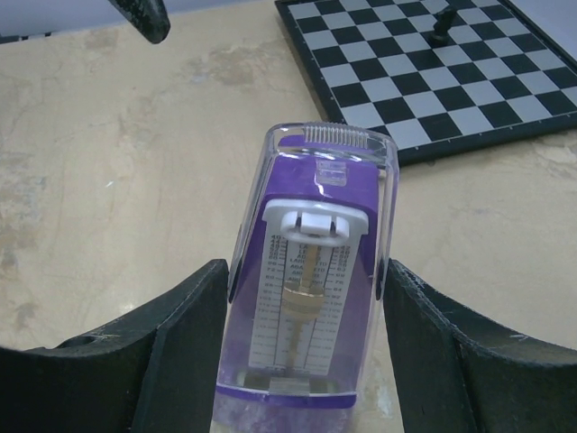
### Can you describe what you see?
My two black gripper fingers are on either side of a purple metronome with a clear cover, above a beige surface with a black-and-white checkered board at the upper right.

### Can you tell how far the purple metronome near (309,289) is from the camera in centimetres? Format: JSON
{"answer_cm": 12.0}

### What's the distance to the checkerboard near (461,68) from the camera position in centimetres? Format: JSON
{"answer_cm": 44.4}

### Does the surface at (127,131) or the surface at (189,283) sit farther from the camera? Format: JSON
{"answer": "surface at (127,131)"}

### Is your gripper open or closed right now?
Partly open, around an object.

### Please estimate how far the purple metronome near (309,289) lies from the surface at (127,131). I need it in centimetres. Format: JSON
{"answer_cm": 37.5}

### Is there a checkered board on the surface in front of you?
Yes, a black-and-white checkered board lies on the surface.

